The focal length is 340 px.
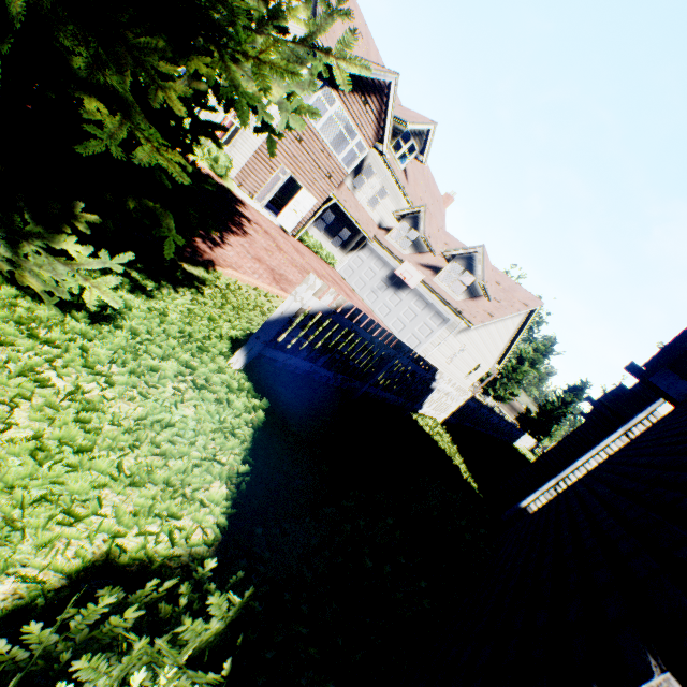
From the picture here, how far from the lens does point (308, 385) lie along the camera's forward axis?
189 inches

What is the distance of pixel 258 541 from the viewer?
2117 mm

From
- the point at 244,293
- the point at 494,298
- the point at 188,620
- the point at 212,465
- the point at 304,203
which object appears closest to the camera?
the point at 188,620

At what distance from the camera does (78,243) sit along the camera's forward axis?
506 cm

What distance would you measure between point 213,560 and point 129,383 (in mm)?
1480

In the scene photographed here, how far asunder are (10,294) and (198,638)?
3.17m

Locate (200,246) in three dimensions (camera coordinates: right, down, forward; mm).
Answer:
(-3341, -2265, 8008)

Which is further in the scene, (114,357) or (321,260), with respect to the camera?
(321,260)

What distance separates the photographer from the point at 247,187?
1653cm

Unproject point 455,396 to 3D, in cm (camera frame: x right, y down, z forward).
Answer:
(319, 151, 977)

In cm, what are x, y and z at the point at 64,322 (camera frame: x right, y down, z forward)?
(-236, -18, 291)

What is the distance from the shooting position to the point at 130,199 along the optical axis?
3.95 metres

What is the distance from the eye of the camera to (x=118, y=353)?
3.04 meters

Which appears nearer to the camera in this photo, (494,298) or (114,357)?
(114,357)

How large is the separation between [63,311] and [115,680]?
3014 mm

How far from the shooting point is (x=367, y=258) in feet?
77.0

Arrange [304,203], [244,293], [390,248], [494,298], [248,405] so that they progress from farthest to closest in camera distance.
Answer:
1. [390,248]
2. [494,298]
3. [304,203]
4. [244,293]
5. [248,405]

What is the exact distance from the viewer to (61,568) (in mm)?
1733

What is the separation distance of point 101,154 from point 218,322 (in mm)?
2252

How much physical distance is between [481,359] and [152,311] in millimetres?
23843

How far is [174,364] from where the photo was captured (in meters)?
3.24

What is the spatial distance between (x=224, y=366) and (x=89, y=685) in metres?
2.83
